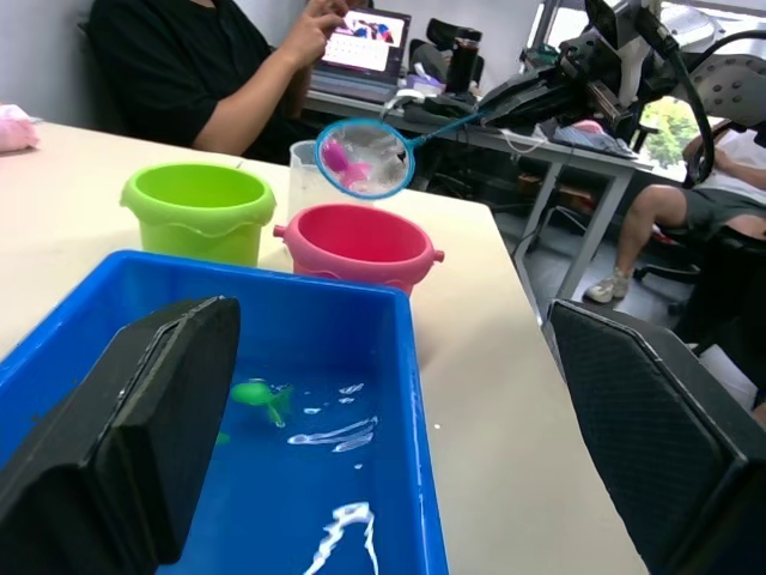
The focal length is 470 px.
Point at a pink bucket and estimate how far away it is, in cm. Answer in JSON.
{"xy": [365, 244], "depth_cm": 42.0}
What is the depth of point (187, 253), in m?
0.37
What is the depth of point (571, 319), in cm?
9.3
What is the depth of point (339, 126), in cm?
42.3
